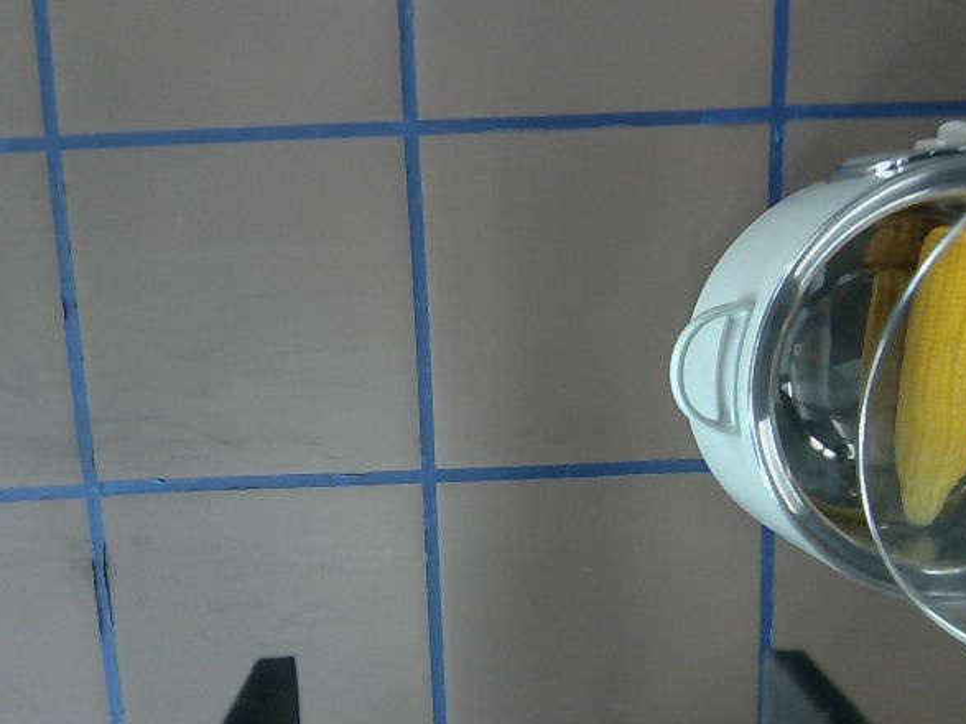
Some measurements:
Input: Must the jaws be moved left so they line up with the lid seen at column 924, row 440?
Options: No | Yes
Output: No
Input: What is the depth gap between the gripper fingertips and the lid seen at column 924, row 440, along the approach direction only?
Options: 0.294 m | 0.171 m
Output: 0.294 m
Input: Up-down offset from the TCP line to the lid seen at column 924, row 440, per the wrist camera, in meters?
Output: 0.001 m up
